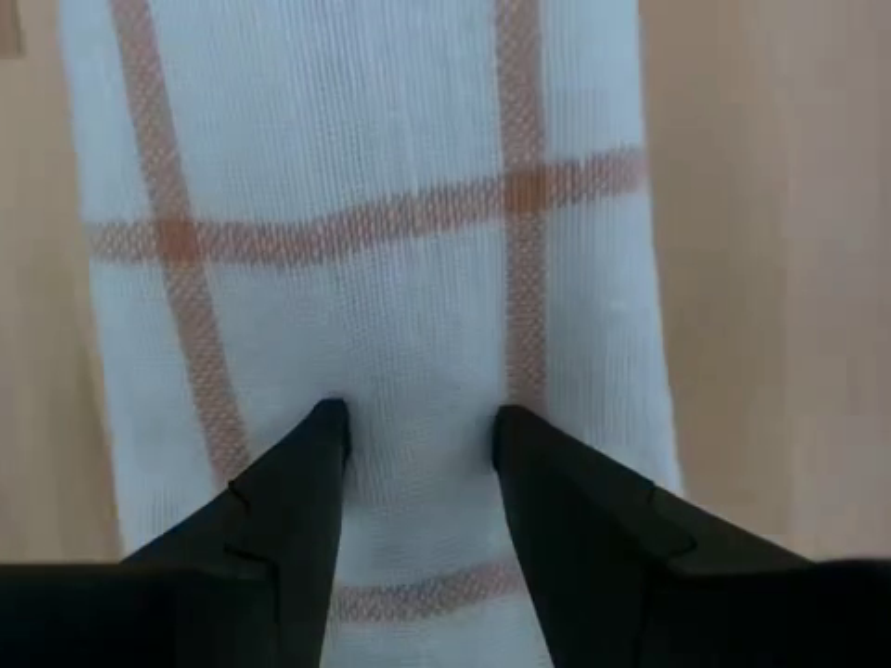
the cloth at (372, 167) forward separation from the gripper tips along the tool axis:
1.1 cm
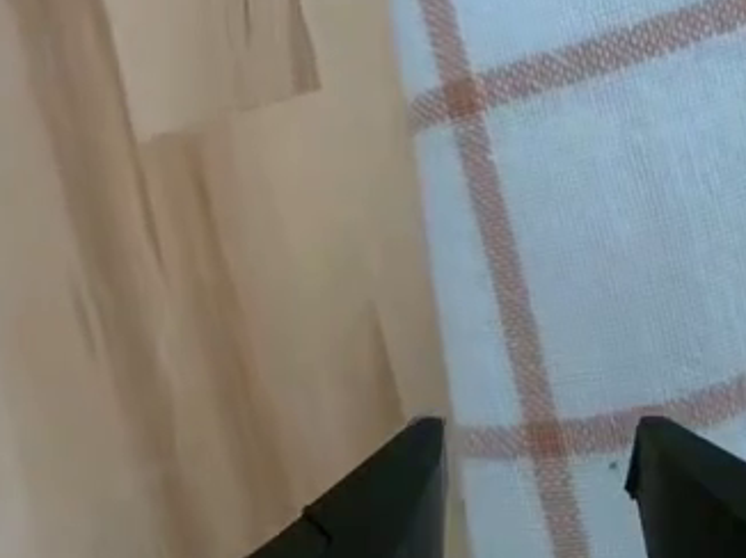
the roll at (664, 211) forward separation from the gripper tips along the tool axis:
5.8 cm
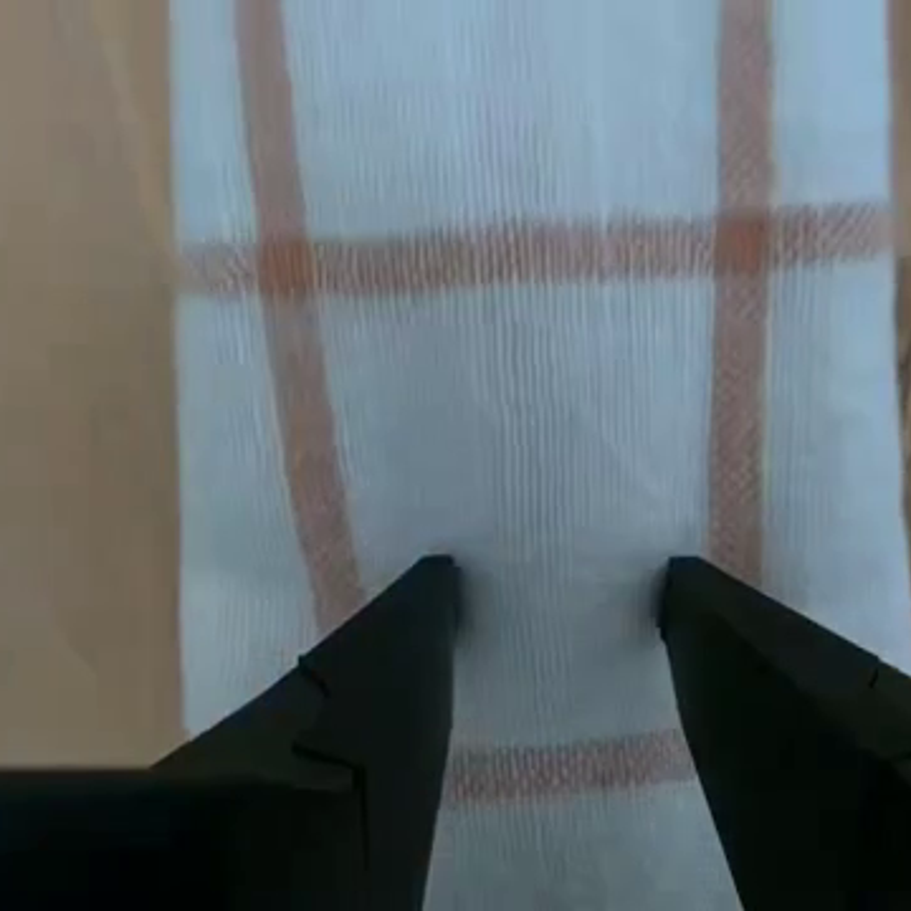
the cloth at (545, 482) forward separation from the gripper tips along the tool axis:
1.1 cm
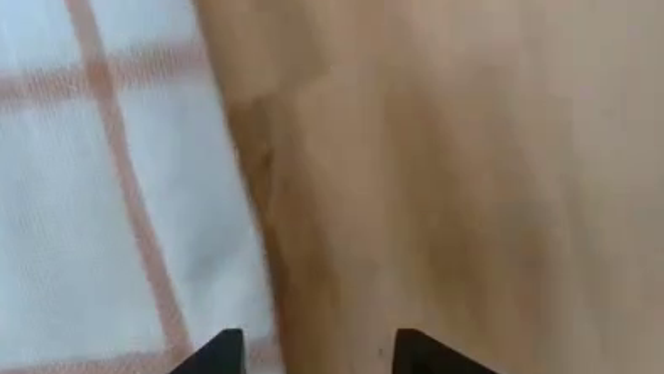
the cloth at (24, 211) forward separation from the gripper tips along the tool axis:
4.7 cm
